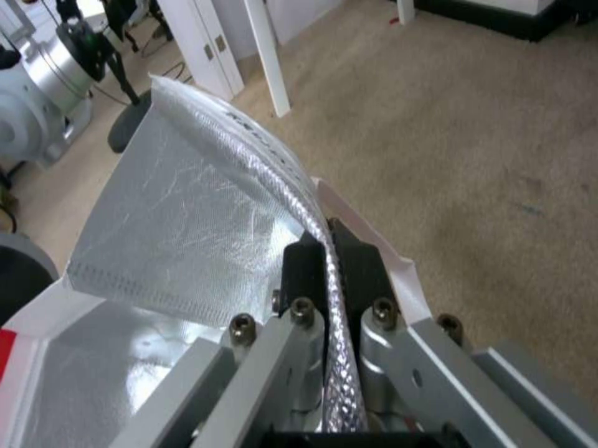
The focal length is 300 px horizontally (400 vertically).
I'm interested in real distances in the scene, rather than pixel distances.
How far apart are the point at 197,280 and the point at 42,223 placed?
1.615 m

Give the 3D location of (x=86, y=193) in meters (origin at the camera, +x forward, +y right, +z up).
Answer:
(1.357, -0.964, 0.117)

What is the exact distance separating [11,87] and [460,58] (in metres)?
1.011

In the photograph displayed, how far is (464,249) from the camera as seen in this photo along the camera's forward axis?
569 mm

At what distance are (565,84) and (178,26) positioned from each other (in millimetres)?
1234

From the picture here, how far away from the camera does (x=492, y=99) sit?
0.750 m

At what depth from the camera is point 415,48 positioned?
988mm

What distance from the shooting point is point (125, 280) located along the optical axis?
0.196 meters

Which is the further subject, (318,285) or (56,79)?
(56,79)

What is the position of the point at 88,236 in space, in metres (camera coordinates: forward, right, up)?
(0.184, -0.129, -0.004)

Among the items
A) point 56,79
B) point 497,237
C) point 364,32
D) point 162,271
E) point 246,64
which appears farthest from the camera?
point 246,64

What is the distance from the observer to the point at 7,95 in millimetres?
407

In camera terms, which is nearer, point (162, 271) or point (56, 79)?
point (162, 271)

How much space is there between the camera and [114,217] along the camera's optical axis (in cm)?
18.7

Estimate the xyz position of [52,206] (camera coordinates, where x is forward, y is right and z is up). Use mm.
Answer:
(1427, -1179, 80)

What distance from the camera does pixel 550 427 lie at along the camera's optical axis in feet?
0.206

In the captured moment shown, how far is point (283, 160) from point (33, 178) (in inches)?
87.71

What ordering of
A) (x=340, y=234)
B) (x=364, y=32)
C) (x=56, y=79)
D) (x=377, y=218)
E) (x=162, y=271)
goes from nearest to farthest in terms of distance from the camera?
(x=340, y=234)
(x=162, y=271)
(x=56, y=79)
(x=377, y=218)
(x=364, y=32)

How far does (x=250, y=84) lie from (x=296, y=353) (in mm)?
1361

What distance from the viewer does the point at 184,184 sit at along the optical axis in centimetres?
19.0

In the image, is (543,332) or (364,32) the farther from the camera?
(364,32)

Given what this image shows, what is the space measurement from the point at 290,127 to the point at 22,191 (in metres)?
1.695

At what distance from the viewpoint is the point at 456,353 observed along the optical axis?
0.074 meters
